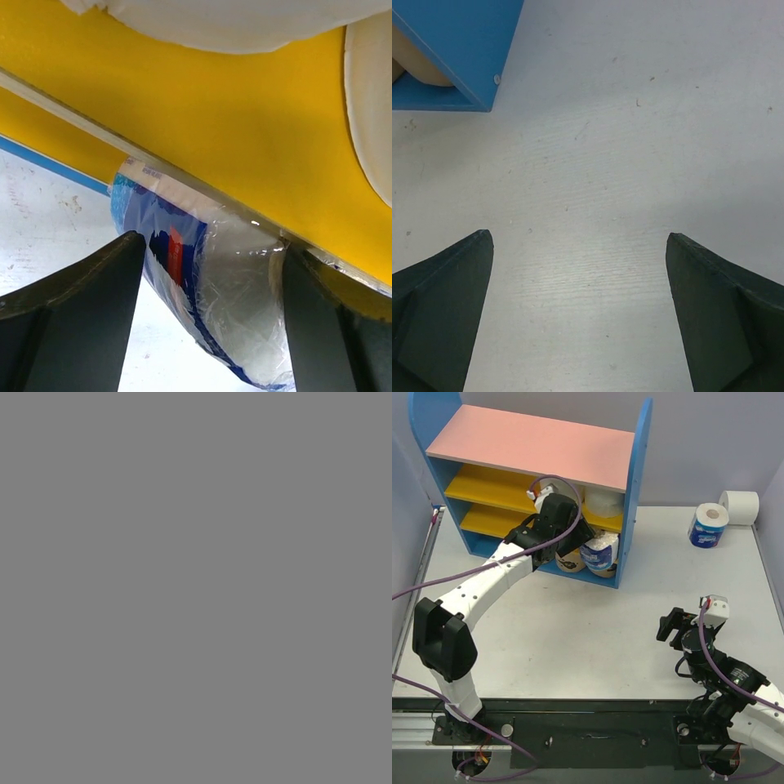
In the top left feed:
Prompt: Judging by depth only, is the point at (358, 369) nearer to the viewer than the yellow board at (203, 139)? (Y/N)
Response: Y

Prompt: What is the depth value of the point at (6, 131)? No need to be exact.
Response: 18 cm

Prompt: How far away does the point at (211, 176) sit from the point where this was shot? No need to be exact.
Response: 8 cm

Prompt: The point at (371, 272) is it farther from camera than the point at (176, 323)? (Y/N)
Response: N

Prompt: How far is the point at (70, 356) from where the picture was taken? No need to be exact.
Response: 8 cm

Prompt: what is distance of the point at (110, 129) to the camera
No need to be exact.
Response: 7 cm

